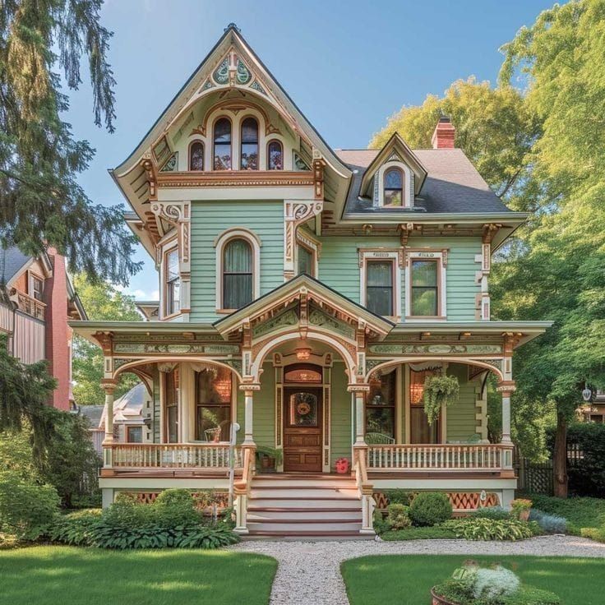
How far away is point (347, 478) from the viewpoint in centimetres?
1208

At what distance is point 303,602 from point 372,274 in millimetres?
9117

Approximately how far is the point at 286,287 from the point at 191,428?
4623 mm

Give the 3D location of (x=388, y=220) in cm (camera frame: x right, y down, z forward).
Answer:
(220, -210, 1360)

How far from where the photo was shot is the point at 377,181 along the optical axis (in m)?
14.2

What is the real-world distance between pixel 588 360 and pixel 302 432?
6.94 meters

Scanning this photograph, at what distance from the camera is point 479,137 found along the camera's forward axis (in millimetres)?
27109

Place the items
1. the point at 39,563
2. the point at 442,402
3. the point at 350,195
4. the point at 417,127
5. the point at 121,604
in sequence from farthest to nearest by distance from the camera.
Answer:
the point at 417,127 > the point at 350,195 > the point at 442,402 > the point at 39,563 > the point at 121,604

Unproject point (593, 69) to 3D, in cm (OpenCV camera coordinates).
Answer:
(782, -627, 1427)

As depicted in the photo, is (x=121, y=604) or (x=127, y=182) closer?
(x=121, y=604)

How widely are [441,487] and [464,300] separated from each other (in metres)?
4.92

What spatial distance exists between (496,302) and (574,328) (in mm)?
5915

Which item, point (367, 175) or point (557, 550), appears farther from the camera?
point (367, 175)

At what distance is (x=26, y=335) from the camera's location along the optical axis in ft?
64.4

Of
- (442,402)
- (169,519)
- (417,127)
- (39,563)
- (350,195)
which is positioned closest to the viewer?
(39,563)

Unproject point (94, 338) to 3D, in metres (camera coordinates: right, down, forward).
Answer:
(-4.70, 0.81, 12.00)

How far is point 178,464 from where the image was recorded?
459 inches

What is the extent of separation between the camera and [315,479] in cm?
1188

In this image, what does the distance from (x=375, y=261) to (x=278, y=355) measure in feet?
12.0

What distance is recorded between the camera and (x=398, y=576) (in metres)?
7.32

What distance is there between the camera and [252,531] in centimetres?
1002

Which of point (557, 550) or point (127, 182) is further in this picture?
point (127, 182)

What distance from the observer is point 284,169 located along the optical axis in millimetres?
12930
